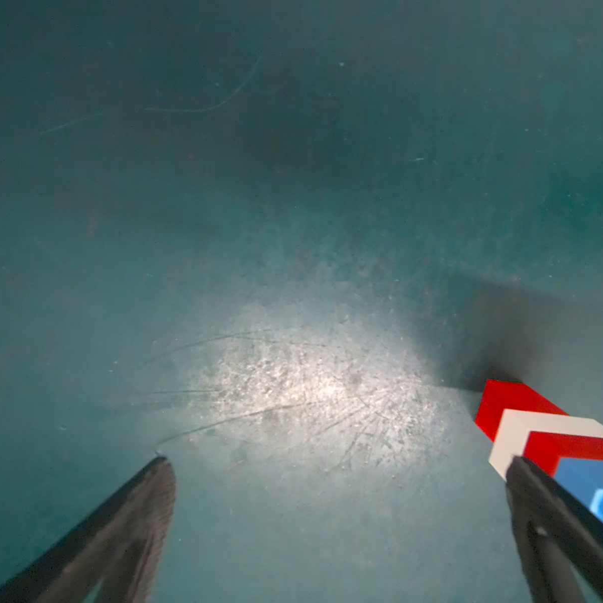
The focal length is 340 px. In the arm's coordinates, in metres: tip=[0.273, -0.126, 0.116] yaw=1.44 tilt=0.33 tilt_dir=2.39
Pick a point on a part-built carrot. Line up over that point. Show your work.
Part-built carrot: at (587, 454)
Where the gripper would land: (304, 349)
Gap right in the image ≈ 0.125 m
Gap up in the image ≈ -0.034 m
Image right, in the arm's axes = (cos(yaw), sin(yaw)) = (cos(1.44), sin(1.44)) = (0.130, 0.991)
Image up, in the arm's axes = (-sin(yaw), cos(yaw)) = (-0.991, 0.130)
Move = gap right · image right + gap up · image up = 0.125 · (0.130, 0.991) + (-0.034) · (-0.991, 0.130) = (0.050, 0.119) m
New position = tip + move = (0.273, -0.126) + (0.050, 0.119) = (0.323, -0.007) m
Distance to move = √(0.050² + 0.119²) = 0.129 m
Lined up before the move (within 0.02 m)? 0.129 ≥ 0.02, so no
